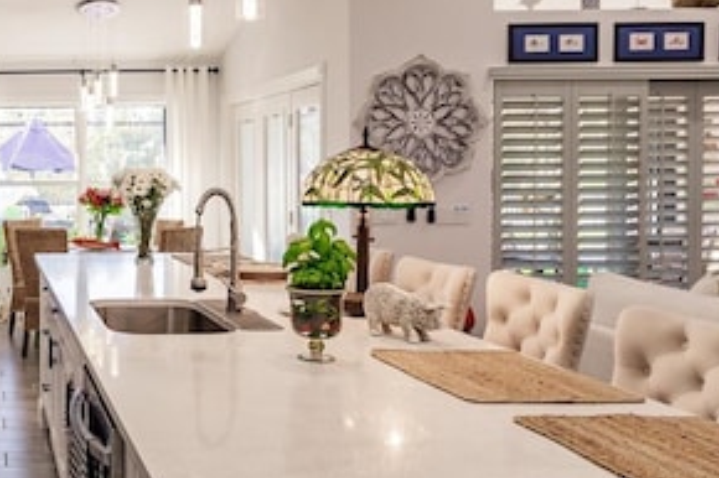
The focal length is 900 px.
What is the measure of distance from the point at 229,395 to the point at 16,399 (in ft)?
13.4

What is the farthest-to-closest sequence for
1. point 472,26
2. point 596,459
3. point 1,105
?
point 1,105 > point 472,26 > point 596,459

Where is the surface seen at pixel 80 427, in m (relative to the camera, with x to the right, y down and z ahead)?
(-0.64, 0.43, 2.00)

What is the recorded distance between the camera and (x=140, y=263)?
15.1 feet

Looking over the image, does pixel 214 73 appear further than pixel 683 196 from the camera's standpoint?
Yes

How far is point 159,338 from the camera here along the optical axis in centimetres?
243

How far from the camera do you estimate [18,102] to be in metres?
9.39

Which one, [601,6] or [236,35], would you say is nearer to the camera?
[601,6]

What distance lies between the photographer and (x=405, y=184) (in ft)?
8.69

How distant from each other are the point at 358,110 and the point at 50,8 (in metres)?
3.66

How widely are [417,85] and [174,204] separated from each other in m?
4.75

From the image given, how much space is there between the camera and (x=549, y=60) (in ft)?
19.4

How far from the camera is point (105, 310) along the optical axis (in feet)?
9.91

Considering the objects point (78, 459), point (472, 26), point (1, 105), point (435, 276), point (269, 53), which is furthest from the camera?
point (1, 105)

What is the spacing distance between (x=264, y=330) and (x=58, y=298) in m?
1.03

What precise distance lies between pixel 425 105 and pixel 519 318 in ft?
10.1

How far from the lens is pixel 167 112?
9.71m

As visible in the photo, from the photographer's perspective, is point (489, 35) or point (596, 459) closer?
point (596, 459)

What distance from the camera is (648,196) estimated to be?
6148 millimetres

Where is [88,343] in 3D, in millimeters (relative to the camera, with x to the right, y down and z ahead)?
(-722, 278, 2325)

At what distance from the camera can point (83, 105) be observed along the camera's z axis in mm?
8631

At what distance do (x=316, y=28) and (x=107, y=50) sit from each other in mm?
3775

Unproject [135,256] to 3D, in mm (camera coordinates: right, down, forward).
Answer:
(-1300, 101, 5093)
